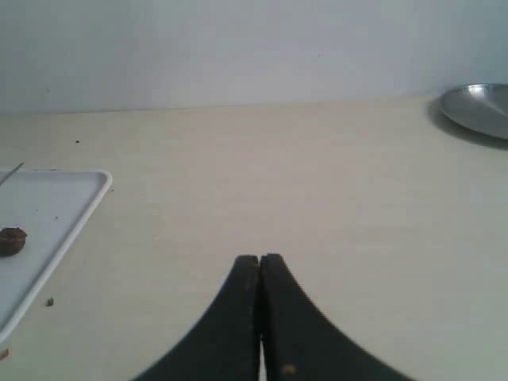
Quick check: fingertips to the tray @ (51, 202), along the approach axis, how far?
0.326 m
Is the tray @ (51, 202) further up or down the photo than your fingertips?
up
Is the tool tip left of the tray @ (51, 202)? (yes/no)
no
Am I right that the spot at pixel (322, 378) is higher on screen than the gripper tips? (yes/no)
no
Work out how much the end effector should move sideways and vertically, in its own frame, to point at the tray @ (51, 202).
left 0.234 m, down 0.119 m
